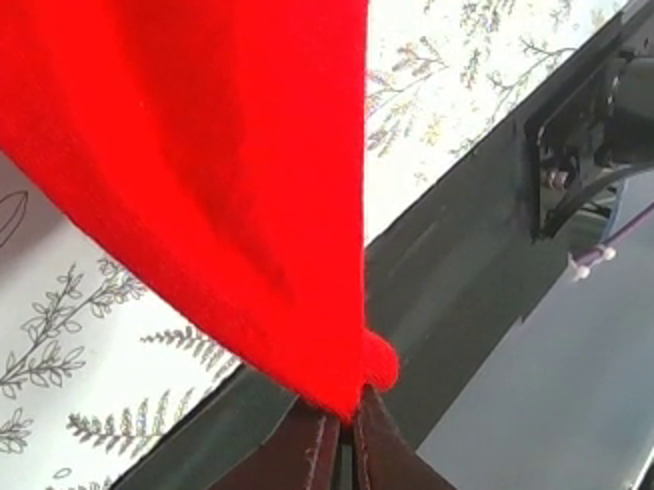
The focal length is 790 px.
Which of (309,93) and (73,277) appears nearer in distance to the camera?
(309,93)

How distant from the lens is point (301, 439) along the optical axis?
10.6 centimetres

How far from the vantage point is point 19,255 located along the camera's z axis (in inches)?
7.17

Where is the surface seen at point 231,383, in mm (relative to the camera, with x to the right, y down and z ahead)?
(-31, 45, 254)

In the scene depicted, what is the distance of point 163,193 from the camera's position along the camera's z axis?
0.130 m

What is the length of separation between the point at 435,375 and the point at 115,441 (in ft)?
0.618

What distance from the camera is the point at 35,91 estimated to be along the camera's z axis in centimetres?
12.7

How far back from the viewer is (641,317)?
2.176 feet

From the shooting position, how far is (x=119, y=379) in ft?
0.702

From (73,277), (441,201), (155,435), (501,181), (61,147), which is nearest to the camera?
(61,147)

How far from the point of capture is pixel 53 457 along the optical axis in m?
0.201

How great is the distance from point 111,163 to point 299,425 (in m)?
0.052

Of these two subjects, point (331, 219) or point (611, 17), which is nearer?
point (331, 219)

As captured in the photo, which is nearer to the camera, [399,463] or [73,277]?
[399,463]

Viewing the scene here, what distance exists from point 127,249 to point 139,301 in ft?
0.295

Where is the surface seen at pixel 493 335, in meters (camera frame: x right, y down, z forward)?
(0.088, 0.048, 0.413)

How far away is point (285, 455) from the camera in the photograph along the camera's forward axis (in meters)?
0.100

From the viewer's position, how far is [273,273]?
0.129 metres

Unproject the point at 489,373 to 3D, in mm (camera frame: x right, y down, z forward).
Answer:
(89, 70, 423)

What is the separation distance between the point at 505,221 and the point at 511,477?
0.192m

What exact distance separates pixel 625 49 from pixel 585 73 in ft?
0.148

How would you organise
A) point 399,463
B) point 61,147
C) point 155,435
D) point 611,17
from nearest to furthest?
point 399,463, point 61,147, point 155,435, point 611,17

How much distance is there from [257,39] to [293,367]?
5.8cm
